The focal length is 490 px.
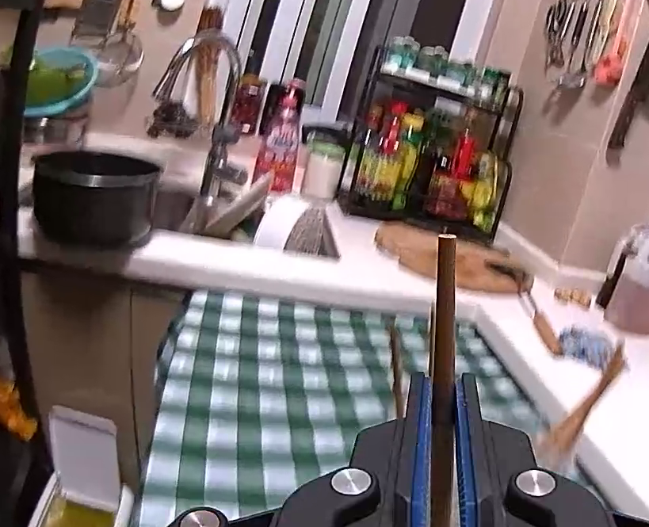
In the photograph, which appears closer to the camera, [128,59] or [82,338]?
[82,338]

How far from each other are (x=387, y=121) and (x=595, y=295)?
642 millimetres

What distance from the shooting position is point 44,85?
35.91 inches

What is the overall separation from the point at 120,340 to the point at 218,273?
224 mm

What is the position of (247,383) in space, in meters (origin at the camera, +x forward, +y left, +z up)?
(0.583, 0.098, -0.144)

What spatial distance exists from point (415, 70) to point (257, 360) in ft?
2.656

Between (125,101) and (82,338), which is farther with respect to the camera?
(125,101)

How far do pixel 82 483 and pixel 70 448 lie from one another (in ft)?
0.290

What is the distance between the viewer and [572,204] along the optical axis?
0.929 metres

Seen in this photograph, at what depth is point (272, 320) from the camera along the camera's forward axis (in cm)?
73.6

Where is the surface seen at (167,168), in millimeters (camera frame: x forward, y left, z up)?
(1224, 421, 242)

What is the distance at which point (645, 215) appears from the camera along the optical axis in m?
0.911

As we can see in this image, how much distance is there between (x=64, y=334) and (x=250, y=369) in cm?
41.0

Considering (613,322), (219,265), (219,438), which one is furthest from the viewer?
(613,322)

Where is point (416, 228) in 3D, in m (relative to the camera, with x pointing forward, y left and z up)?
(1.135, -0.216, 0.083)

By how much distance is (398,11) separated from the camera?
125.0 cm

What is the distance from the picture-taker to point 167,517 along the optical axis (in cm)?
37.1

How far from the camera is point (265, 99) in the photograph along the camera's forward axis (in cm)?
123.7

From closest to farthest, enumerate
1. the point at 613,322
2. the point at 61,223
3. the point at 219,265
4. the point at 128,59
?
1. the point at 61,223
2. the point at 219,265
3. the point at 613,322
4. the point at 128,59

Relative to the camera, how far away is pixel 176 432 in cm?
47.5

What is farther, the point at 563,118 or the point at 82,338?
the point at 563,118

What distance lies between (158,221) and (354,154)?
0.535 m

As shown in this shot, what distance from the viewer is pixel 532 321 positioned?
79.2cm
